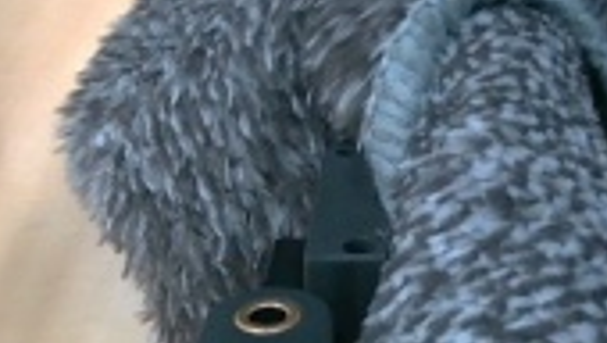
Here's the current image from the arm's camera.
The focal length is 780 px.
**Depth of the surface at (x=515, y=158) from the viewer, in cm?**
Around 8.1 cm.

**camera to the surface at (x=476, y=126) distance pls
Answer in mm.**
86 mm from the camera.

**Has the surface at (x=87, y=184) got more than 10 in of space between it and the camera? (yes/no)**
No.

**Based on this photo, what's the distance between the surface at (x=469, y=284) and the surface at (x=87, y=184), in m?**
~0.067 m

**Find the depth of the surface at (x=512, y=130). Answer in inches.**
It's roughly 3.3 in from the lens.

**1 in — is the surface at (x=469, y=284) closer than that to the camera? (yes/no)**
No.

